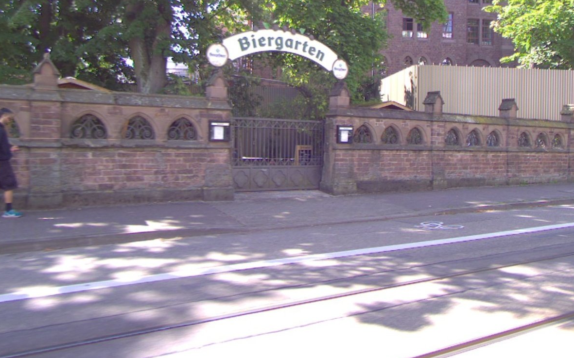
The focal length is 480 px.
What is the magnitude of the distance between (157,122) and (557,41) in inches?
799

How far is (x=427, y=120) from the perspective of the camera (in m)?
14.3

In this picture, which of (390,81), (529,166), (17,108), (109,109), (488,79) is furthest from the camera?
(390,81)

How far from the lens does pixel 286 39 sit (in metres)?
11.9

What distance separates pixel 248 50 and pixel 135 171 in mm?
3828

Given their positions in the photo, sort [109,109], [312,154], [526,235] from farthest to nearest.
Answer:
[312,154]
[109,109]
[526,235]

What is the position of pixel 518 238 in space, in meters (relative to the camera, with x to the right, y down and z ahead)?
(3.63, 0.89, 7.51)

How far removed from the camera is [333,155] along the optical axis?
12.6m

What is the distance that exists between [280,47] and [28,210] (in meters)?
6.51

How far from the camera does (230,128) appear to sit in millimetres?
11472

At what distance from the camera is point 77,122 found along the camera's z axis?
389 inches

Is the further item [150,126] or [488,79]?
[488,79]

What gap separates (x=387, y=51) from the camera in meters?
39.3

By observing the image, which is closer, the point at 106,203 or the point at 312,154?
the point at 106,203

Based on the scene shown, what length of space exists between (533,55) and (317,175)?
16.4 meters

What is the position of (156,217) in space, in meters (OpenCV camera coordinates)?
(-2.33, 0.65, 8.66)

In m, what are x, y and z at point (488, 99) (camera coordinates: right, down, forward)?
(8.66, -3.27, 20.23)

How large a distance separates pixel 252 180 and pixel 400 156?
454 cm

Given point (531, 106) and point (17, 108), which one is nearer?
point (17, 108)

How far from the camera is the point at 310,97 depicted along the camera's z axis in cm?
1351

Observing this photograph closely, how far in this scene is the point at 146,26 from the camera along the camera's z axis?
42.5 ft

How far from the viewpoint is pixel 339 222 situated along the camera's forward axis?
9158 mm

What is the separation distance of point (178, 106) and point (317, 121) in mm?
4470
